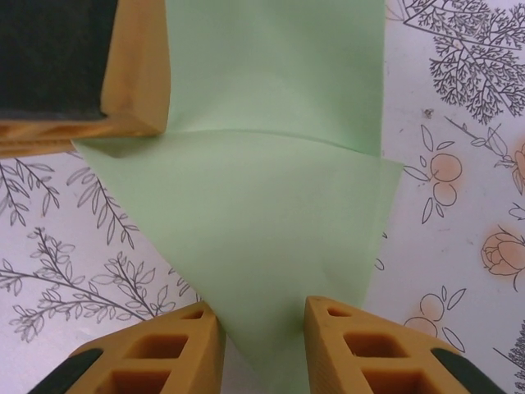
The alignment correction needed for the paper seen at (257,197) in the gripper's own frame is 0.002 m to the left and 0.024 m up.
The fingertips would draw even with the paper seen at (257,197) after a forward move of 0.028 m.
